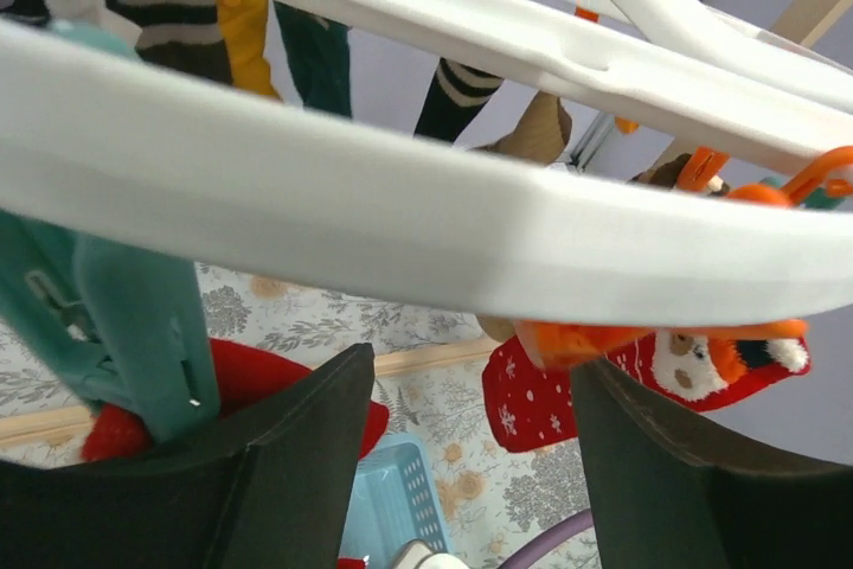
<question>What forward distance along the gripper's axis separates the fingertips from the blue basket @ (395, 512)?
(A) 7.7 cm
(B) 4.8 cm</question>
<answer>A</answer>
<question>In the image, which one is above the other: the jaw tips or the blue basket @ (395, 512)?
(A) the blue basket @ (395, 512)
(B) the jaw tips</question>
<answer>B</answer>
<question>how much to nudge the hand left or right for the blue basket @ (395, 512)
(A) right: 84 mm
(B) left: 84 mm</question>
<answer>B</answer>
